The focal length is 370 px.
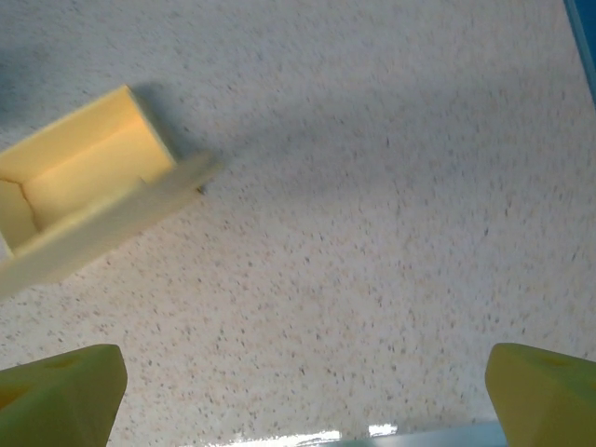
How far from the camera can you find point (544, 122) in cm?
34.2

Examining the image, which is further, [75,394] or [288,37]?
[288,37]

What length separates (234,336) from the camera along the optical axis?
12.22 inches

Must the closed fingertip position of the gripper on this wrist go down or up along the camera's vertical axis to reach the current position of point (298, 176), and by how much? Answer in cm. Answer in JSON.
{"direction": "up", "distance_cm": 8.1}

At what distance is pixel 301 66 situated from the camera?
35.8cm

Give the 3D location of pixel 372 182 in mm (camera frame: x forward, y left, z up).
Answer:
(334, -67, 41)

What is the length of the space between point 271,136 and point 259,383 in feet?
0.72

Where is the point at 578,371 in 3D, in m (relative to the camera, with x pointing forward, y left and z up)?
(0.073, -0.056, -0.029)

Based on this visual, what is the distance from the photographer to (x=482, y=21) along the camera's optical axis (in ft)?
1.19

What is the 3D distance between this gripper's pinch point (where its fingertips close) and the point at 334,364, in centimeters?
22.8

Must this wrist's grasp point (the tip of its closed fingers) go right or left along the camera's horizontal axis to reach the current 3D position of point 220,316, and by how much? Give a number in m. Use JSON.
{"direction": "left", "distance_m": 0.070}

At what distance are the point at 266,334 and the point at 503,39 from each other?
1.197 feet

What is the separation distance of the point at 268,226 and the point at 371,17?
9.38 inches

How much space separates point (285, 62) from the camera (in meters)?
0.36

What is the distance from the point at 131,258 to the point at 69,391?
0.894 ft

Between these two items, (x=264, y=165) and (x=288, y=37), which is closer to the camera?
(x=264, y=165)

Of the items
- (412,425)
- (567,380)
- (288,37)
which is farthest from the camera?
(288,37)

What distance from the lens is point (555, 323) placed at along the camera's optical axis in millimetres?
307

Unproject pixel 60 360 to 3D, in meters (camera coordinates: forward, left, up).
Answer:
(0.081, 0.053, -0.030)

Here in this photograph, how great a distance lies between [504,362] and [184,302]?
276 millimetres

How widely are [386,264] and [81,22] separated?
0.39 m

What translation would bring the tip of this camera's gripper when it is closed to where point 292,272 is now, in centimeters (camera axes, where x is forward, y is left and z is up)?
(22.7, 0.7, -0.5)

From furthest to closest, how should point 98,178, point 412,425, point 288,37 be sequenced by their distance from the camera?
1. point 288,37
2. point 98,178
3. point 412,425

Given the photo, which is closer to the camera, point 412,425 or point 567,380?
point 567,380

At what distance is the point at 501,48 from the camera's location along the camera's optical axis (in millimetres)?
357

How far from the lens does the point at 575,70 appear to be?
0.35 meters

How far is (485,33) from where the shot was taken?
0.36 metres
